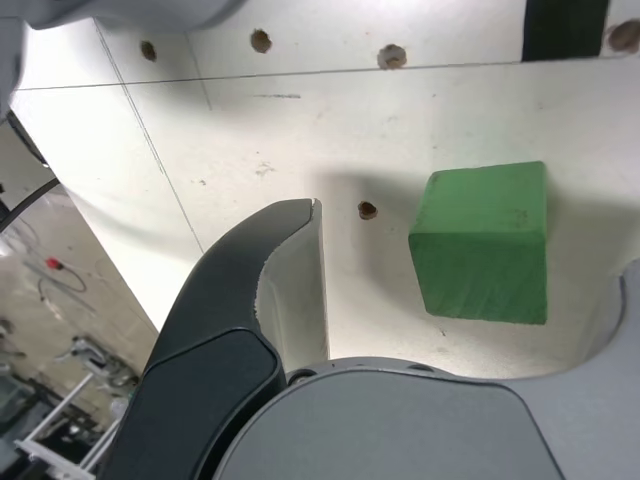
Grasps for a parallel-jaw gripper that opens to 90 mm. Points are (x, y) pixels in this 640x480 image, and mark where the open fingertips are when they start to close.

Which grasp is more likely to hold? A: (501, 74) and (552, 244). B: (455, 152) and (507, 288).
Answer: B

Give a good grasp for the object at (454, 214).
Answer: [[405, 228], [584, 222]]

